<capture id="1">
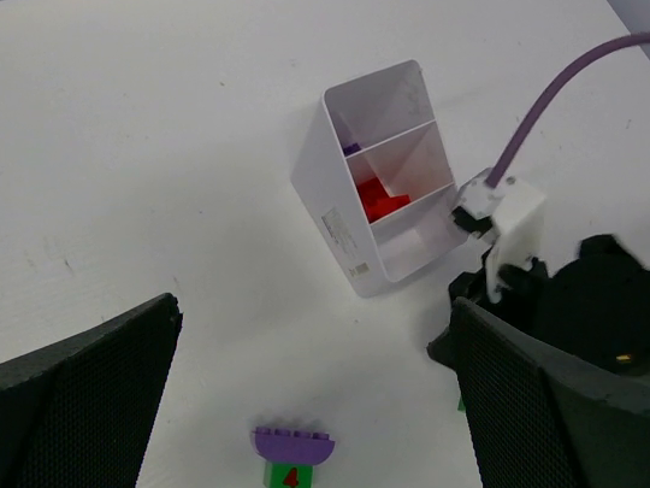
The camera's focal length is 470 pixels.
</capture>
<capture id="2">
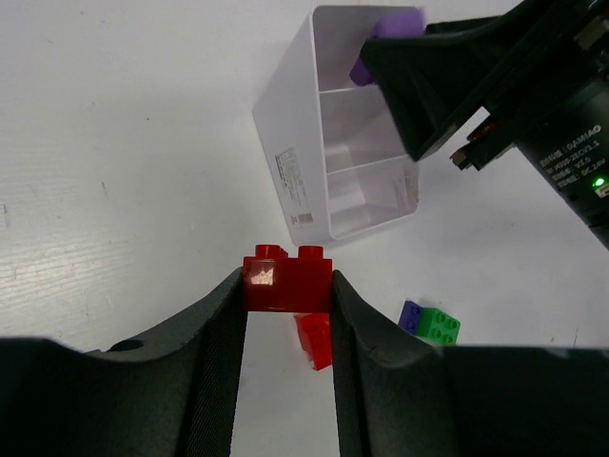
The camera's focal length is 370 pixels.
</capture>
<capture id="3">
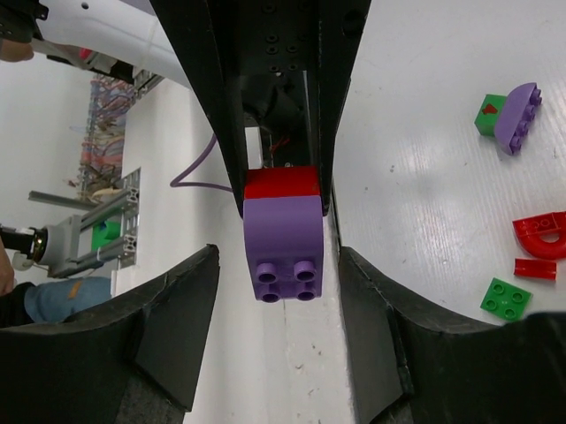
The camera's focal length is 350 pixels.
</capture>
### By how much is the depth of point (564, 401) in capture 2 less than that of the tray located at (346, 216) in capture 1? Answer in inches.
14 inches

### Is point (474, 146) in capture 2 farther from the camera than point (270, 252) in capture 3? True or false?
True

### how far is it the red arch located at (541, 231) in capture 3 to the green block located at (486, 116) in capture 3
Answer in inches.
5 inches

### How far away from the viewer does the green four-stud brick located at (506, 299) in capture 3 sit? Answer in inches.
12 inches

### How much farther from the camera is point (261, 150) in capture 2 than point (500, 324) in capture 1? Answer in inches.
9 inches

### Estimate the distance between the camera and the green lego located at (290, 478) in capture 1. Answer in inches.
14 inches

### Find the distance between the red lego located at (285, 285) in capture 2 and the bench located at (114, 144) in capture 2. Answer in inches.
9 inches

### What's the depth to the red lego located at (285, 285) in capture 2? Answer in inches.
5 inches

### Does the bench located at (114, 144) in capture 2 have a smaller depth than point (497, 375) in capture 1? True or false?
False

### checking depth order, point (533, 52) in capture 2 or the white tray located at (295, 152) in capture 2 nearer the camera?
Point (533, 52) in capture 2

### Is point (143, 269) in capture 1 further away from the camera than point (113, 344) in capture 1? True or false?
True

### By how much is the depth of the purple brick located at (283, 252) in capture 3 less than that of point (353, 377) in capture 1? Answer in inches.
11 inches

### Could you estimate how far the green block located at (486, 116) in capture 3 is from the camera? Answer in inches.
13 inches

